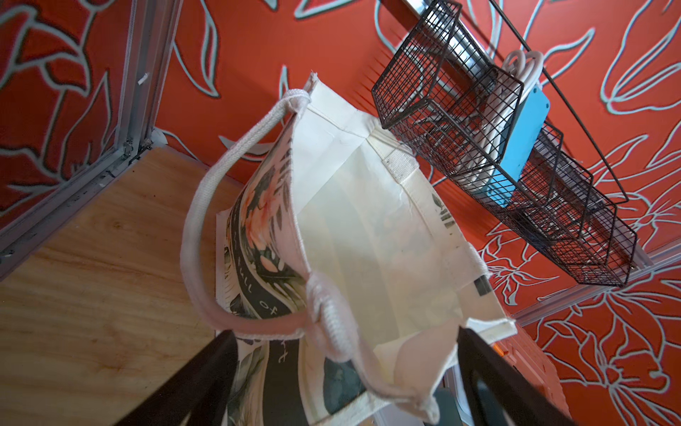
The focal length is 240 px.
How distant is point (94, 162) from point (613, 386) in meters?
1.235

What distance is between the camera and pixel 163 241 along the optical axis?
31.4cm

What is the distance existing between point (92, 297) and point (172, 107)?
276mm

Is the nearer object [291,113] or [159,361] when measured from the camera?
[291,113]

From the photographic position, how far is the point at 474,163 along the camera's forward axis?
0.306 m

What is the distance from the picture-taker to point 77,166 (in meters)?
0.323

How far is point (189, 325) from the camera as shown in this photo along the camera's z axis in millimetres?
276

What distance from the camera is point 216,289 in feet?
1.043

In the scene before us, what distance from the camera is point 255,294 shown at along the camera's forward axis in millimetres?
222

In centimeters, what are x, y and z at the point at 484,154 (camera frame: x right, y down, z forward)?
(15.3, -5.3, 26.1)

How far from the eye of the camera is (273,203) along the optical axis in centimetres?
14.8

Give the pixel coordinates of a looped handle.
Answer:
(192, 229)

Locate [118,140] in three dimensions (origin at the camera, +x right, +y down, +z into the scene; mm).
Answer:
(-352, -95, 372)

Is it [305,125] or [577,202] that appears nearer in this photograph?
[305,125]

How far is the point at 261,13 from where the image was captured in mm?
321

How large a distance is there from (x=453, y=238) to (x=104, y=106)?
1.523 feet

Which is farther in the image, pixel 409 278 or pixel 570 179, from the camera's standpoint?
pixel 570 179

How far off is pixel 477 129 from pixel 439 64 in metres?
0.123
